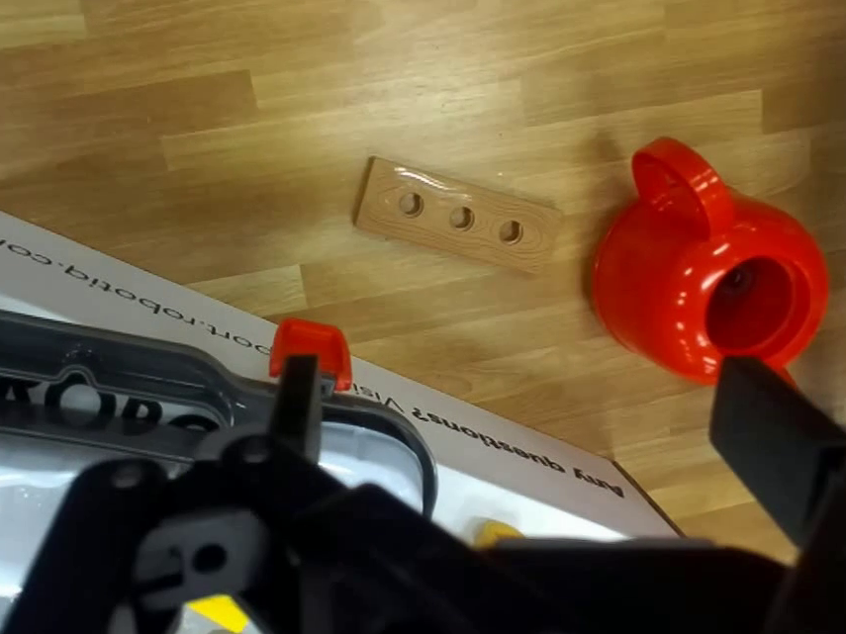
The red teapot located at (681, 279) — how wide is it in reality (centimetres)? About 12.0 centimetres.
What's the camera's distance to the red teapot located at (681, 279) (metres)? The camera is 0.366 metres from the red teapot located at (681, 279).
